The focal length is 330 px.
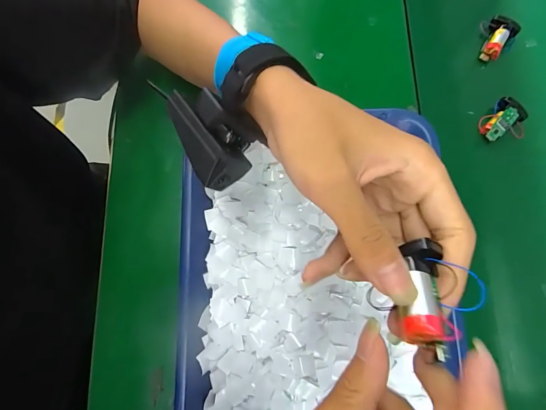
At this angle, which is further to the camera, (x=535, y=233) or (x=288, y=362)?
(x=535, y=233)

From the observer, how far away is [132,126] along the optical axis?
358 millimetres

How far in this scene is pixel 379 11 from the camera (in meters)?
0.415

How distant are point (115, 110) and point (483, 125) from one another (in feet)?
1.315

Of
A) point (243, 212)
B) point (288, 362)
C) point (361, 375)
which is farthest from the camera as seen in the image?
point (243, 212)

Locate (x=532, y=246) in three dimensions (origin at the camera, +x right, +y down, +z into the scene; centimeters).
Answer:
(26.8, 4.3, 34.4)

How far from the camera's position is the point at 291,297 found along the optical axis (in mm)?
316

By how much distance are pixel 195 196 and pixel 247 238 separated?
0.211 ft

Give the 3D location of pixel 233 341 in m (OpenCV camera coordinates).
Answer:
(-0.037, 0.125, 0.306)

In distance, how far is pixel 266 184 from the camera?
1.146ft

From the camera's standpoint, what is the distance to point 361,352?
0.146 metres

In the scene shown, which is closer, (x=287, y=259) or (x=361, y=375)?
(x=361, y=375)

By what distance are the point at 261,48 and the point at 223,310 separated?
226 mm

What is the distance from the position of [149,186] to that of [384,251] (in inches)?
10.98

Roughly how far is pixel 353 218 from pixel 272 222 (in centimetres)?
18.8

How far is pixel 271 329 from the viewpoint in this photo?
0.309 meters

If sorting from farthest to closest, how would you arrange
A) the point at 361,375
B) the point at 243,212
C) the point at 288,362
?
the point at 243,212 > the point at 288,362 > the point at 361,375

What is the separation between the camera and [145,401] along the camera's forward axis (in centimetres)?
30.8

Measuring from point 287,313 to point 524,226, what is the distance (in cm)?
26.6

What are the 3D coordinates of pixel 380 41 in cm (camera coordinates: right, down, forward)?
(13.5, -20.5, 41.9)

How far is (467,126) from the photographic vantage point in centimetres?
37.8

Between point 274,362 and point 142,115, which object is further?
point 142,115

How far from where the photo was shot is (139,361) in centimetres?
32.0
